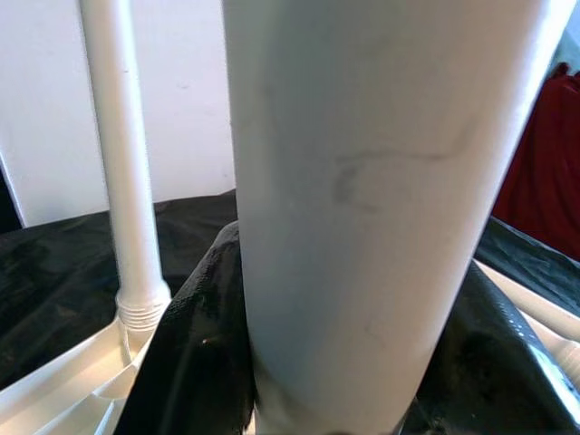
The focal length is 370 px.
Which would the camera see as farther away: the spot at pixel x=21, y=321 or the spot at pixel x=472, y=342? the spot at pixel x=21, y=321
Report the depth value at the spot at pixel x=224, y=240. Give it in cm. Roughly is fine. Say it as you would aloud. seven centimetres
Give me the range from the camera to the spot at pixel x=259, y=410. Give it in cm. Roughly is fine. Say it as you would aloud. seven centimetres
